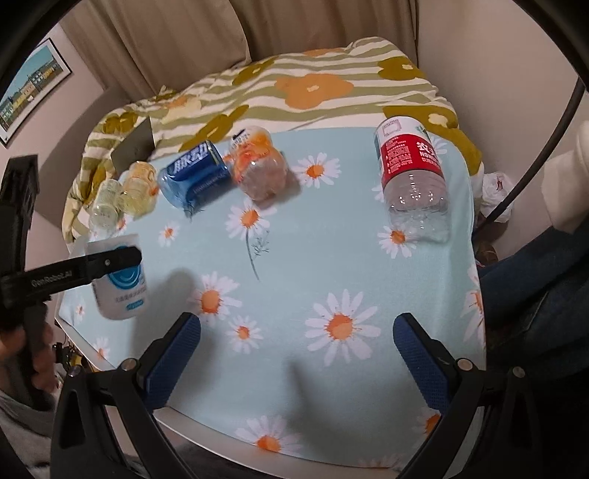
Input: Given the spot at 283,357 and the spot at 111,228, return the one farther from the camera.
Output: the spot at 111,228
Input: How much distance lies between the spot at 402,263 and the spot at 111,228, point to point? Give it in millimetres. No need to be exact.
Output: 490 millimetres
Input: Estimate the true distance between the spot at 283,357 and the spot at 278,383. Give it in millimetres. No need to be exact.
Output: 25 millimetres
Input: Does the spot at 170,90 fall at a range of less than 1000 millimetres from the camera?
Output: no
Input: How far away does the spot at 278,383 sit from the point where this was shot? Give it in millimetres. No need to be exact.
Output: 169 millimetres
